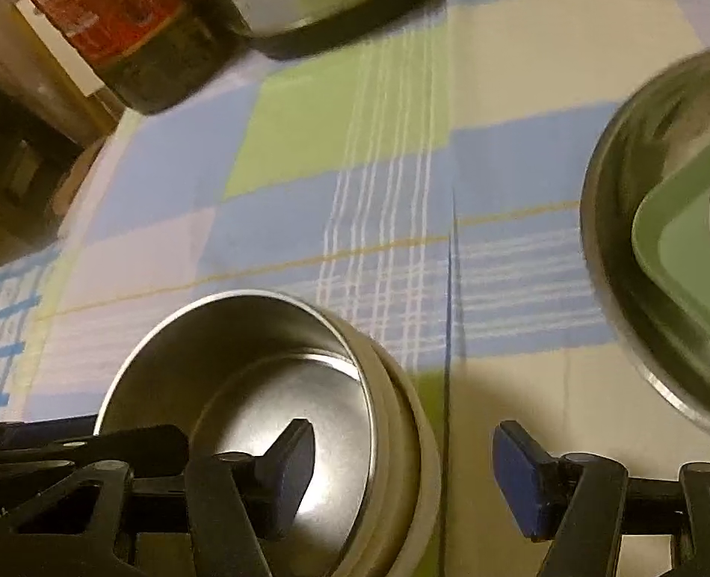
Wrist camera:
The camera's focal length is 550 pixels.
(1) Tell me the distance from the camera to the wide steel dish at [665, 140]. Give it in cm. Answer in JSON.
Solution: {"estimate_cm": 22.0}
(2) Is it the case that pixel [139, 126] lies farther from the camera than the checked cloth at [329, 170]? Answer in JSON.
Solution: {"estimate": true}
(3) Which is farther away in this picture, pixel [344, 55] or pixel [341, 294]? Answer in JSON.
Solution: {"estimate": "pixel [344, 55]"}
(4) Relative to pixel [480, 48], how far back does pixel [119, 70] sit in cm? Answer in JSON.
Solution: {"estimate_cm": 14.4}
